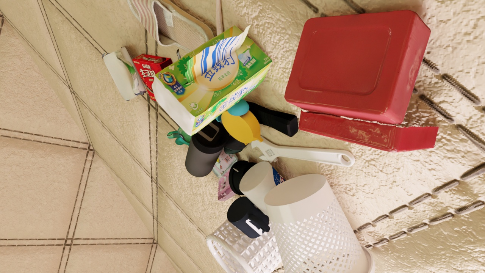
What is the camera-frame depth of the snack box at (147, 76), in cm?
97.3
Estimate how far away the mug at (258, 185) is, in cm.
82.3
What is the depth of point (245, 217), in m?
0.789
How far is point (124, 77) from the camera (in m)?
0.977
